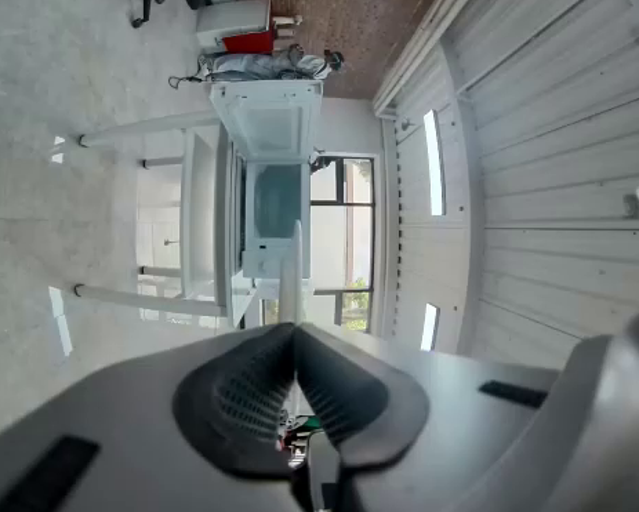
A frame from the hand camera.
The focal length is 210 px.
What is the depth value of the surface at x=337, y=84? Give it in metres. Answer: 2.67
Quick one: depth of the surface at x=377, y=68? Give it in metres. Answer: 2.23
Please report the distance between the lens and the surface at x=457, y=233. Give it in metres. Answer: 2.10
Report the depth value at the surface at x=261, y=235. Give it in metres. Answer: 0.66
